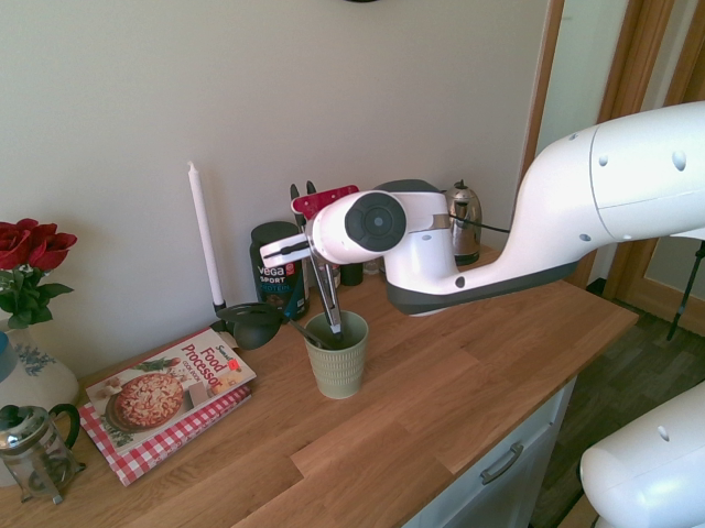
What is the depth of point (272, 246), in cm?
64.4
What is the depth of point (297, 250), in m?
0.633
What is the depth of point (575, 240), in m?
0.429
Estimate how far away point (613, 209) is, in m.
0.389
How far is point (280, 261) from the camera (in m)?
0.643
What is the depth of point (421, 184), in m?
0.570
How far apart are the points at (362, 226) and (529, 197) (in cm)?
17.9
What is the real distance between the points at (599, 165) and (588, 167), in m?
0.009
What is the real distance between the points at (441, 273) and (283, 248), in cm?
22.6
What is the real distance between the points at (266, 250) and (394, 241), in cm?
23.9
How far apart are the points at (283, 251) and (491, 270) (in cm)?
28.8
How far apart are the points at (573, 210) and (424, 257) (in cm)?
19.5
